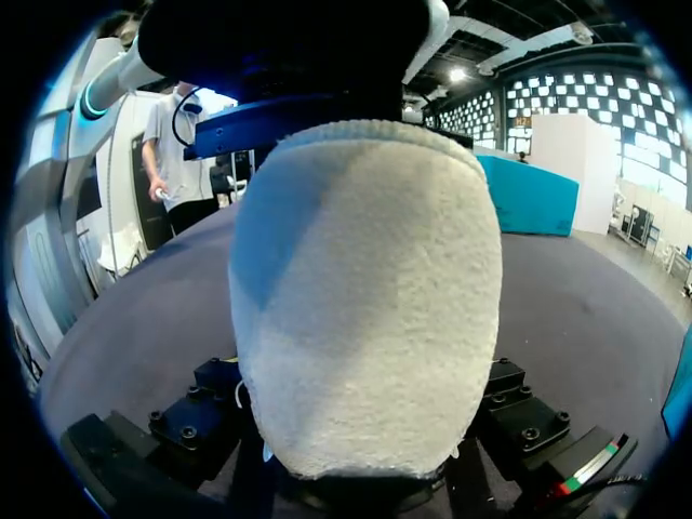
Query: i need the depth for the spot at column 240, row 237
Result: 5.3 centimetres
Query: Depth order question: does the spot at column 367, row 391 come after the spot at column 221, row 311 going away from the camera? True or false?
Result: false
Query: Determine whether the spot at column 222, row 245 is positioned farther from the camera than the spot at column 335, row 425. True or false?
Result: true
